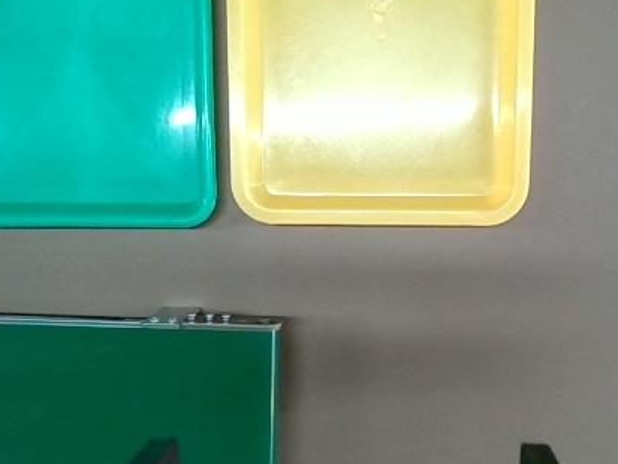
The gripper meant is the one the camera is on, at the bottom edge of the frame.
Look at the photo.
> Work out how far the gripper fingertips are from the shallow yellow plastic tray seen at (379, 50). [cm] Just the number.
43.1
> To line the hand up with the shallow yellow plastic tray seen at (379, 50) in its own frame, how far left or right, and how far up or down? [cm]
right: 0.2 / up: 19.4
